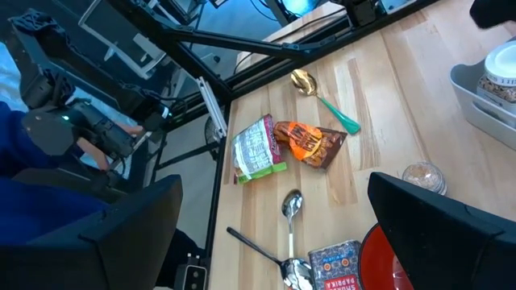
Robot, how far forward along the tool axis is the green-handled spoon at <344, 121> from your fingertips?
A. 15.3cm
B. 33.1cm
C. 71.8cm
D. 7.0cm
B
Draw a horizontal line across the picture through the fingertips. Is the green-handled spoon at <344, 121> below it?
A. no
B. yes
A
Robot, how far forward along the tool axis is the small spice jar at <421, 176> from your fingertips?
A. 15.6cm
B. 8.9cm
A
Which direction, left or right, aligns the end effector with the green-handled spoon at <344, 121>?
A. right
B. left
A
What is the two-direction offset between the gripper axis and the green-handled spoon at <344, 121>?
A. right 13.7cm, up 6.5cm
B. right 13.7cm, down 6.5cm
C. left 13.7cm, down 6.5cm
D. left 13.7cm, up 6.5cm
B
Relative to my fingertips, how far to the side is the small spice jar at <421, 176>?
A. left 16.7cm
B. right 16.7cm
B
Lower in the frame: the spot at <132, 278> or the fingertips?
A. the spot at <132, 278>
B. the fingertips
A
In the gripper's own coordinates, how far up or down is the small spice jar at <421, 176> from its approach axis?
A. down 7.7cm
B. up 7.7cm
A
